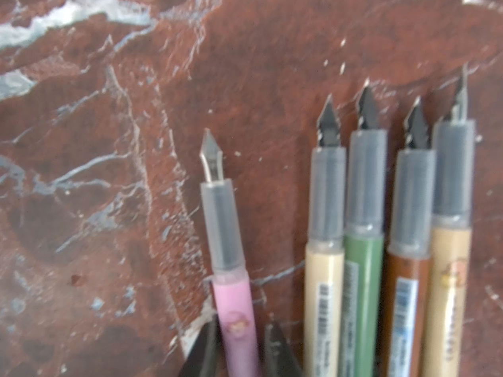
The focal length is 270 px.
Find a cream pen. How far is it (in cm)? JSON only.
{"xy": [325, 254], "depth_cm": 8.3}
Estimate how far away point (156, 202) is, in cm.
9.4
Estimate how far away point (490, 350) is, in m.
0.096
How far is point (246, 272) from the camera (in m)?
0.091
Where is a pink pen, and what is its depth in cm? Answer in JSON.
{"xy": [219, 206], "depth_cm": 8.9}
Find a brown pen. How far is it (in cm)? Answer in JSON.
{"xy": [407, 265], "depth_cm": 8.3}
